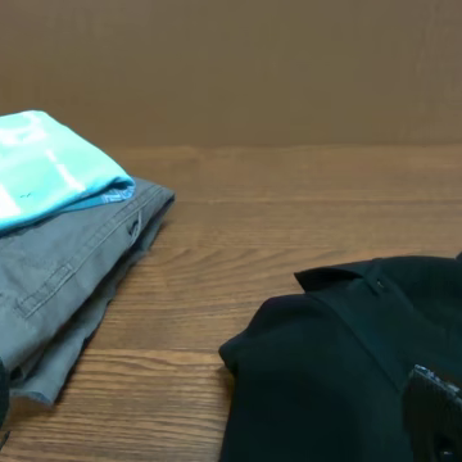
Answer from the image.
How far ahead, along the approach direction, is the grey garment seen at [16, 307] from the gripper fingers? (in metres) 0.127
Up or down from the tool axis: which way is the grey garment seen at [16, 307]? down
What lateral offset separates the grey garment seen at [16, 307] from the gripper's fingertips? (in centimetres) 11.2 left
